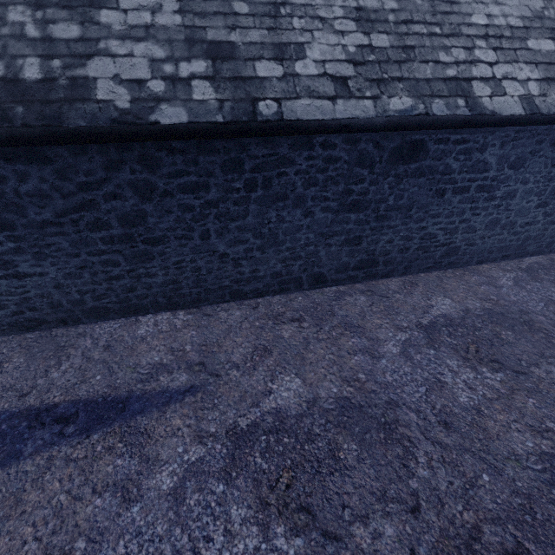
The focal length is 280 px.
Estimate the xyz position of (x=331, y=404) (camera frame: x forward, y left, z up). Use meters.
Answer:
(3.47, -0.68, -1.59)

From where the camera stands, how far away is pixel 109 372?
386 centimetres

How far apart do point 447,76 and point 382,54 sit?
1.04 meters

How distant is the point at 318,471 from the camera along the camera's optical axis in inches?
113

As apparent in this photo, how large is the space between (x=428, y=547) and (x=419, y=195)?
14.9 feet

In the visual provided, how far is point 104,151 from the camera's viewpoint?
11.0ft

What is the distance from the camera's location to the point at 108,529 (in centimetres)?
250

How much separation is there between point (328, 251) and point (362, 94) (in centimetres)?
237

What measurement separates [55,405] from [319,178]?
464 cm

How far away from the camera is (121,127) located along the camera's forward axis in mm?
3096

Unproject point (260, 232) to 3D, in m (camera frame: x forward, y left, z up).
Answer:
(4.45, 0.27, 0.72)

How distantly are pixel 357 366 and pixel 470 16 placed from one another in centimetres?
582

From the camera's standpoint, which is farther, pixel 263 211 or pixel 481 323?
pixel 481 323

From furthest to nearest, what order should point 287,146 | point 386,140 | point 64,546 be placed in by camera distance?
point 386,140 → point 287,146 → point 64,546

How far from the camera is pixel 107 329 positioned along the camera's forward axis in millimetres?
4539

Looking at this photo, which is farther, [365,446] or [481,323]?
[481,323]

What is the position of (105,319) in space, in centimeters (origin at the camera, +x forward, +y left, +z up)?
(468, 290, -71)

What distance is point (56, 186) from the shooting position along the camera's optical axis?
3.44m

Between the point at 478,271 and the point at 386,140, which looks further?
the point at 478,271

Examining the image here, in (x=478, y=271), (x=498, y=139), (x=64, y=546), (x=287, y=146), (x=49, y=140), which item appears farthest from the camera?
(x=478, y=271)

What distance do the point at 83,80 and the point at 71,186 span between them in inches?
47.9

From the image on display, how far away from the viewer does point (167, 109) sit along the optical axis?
128 inches

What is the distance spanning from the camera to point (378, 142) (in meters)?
4.07
